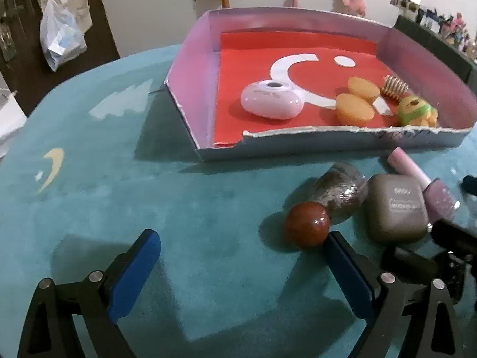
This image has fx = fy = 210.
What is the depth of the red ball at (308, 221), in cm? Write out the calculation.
Physical size ≈ 2.5 cm
Endpoints: (295, 245), (319, 203)
Size in pixels = √((319 - 295)² + (245 - 203)²) = 48 px
Depth = focal length · physical size / size in pixels = 210 · 2.5 / 48 = 10.9 cm
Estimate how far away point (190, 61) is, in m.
0.144
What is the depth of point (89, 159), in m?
0.165
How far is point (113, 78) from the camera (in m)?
0.266
